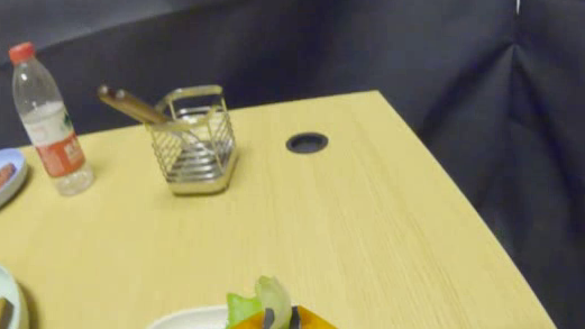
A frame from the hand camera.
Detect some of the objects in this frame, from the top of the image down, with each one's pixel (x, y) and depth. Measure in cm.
plastic bottle: [38, 101], 35.9 cm
wooden handled utensil: [124, 101], 29.6 cm
metal wire basket: [195, 151], 40.3 cm

